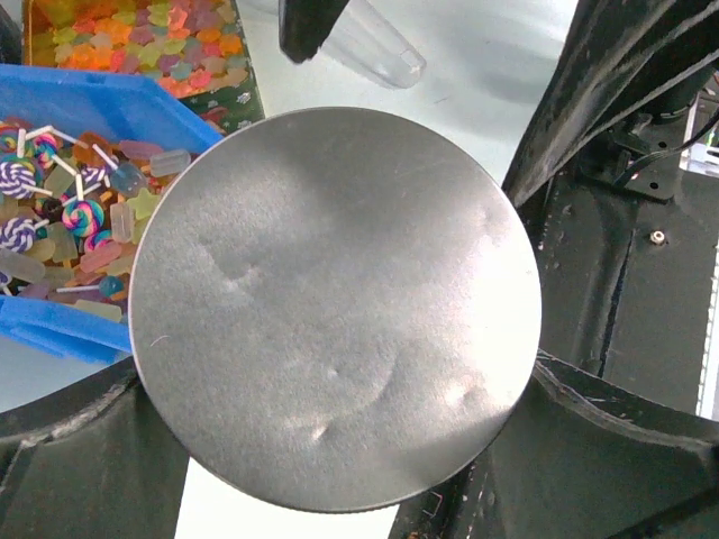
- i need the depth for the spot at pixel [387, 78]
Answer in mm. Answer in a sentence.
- The z-distance from the camera to the spot at pixel [387, 78] is 419 mm.
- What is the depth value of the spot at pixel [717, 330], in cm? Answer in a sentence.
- In camera coordinates, the spot at pixel [717, 330] has a depth of 32.0 cm.
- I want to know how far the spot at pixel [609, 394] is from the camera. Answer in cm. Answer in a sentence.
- The depth of the spot at pixel [609, 394] is 8.7 cm.
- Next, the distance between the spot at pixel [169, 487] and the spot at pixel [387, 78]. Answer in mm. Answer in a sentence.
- Measured point to point, the spot at pixel [169, 487] and the spot at pixel [387, 78] are 386 mm apart.
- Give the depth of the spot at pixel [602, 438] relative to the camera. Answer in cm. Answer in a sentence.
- Along the camera's viewing axis, the spot at pixel [602, 438] is 7.0 cm out.
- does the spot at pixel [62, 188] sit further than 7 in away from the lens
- Yes
